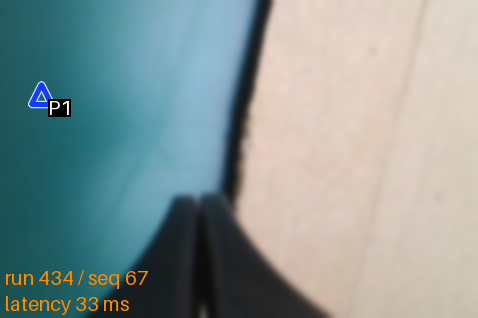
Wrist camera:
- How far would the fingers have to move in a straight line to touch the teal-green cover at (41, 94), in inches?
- Approx. 5.4 inches.
